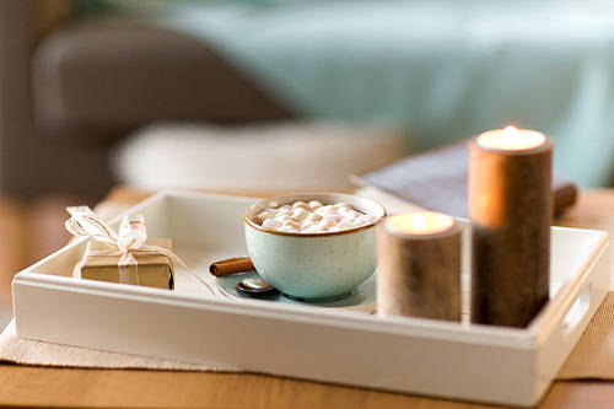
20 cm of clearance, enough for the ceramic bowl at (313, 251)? yes
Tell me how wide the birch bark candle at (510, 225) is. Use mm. 58 mm
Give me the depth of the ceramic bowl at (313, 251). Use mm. 1142 mm
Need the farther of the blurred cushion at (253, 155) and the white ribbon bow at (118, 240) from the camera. the blurred cushion
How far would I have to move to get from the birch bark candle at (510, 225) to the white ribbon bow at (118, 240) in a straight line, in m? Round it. 0.35 m
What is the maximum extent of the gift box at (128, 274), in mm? 78 mm
